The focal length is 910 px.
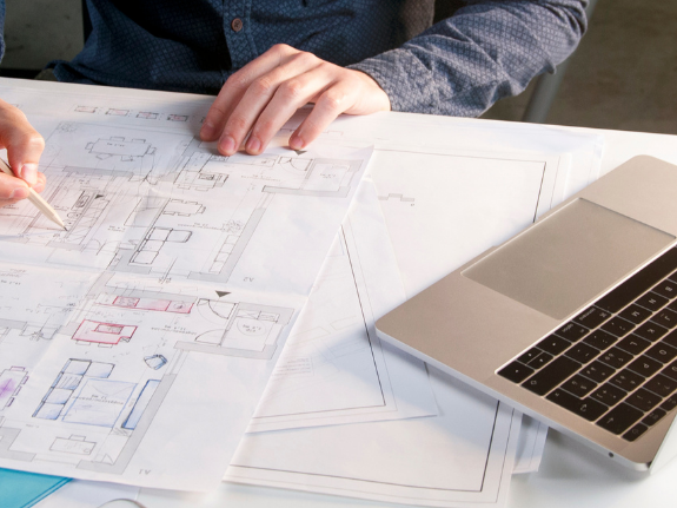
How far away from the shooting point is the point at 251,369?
0.60 m

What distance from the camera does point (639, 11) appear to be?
2.99m

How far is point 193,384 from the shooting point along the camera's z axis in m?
0.59

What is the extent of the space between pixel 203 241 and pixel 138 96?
0.96 ft

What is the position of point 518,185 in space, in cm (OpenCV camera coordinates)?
(16, -6, 80)

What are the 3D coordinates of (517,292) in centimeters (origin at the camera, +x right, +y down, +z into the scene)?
(13, 3, 66)

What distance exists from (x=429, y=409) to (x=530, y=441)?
7 cm

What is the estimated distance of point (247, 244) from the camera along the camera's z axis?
72cm

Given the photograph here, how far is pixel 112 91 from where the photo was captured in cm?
96

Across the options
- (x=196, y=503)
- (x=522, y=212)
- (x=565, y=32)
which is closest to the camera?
(x=196, y=503)

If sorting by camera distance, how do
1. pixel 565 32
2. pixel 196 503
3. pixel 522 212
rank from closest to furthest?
pixel 196 503 < pixel 522 212 < pixel 565 32

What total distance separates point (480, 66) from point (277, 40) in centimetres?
28

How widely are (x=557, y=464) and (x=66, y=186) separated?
0.48 m

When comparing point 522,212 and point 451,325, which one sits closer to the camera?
point 451,325

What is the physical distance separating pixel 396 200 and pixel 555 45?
0.40m

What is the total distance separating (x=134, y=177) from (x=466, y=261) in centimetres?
31

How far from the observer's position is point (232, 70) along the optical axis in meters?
1.15

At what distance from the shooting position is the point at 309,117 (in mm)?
866

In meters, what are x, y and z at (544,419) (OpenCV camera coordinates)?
(0.13, 0.10, 0.56)

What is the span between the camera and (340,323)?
0.65m

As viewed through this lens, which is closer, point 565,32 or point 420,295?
point 420,295

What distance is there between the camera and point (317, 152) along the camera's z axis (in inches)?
33.5
